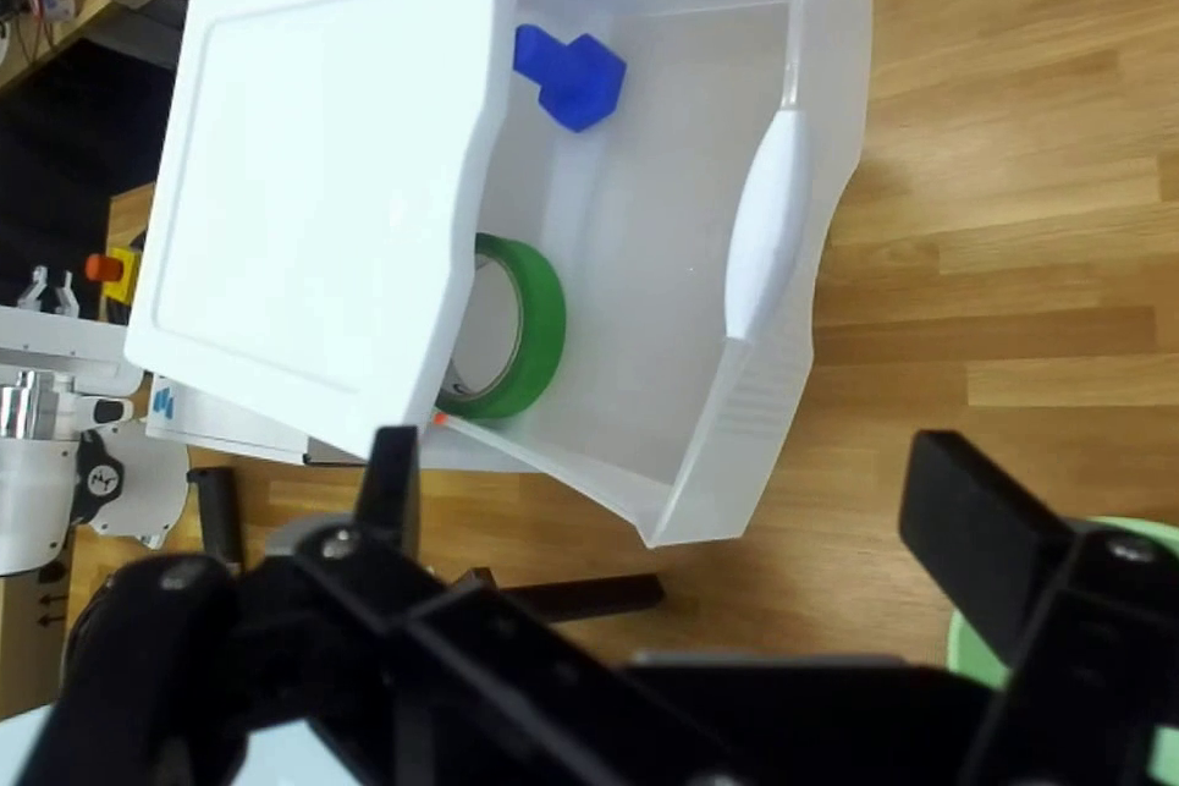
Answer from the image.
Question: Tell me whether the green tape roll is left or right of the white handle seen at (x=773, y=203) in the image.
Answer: left

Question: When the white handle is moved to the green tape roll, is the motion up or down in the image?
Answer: down

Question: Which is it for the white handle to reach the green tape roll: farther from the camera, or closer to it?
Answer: farther

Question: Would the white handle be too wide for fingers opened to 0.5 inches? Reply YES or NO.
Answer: YES

